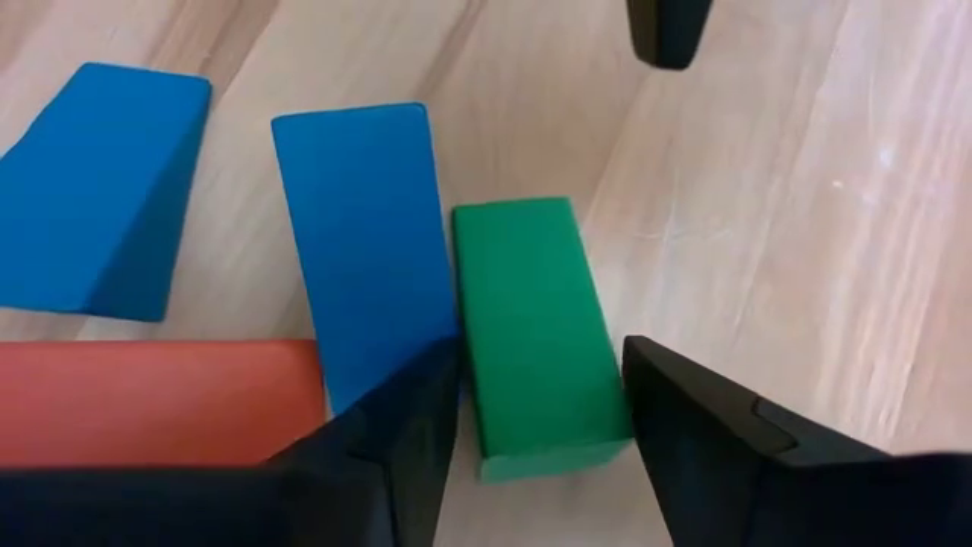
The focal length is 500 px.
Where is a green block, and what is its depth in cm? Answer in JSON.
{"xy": [555, 418], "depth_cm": 8.9}
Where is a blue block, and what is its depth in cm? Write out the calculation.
Position in the image: (356, 158)
Edge pixels: (302, 266), (444, 238)
Apparent size = sqrt((444 - 302)**2 + (266 - 238)**2) = 145 px
Actual size ~ 2.5 cm
Distance from the camera = focal length * actual size / apparent size = 500 * 2.5 / 145 = 8.6 cm
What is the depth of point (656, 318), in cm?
11.2
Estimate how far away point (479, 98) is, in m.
0.115
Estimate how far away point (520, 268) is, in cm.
10.1
